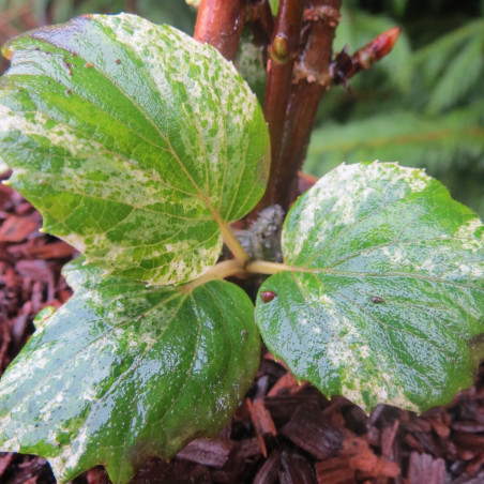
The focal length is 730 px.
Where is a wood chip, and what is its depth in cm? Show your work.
Position in the image: (314, 434)
Edge pixels: (290, 420), (341, 449)
Span in pixels = √((341 - 290)² + (449 - 420)²) = 59 px
True span ≈ 2.4 cm
Depth = focal length × true span / span in pixels = 730 × 2.4 / 59 = 29.7 cm
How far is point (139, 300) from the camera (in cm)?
26.4
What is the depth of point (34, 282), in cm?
35.8
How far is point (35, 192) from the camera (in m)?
0.22
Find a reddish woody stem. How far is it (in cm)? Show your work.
Position in the image: (363, 57)
Edge pixels: (332, 77), (399, 32)
Span in pixels = √((399 - 332)² + (77 - 32)²) = 81 px
True span ≈ 3.4 cm
Depth = focal length × true span / span in pixels = 730 × 3.4 / 81 = 30.6 cm
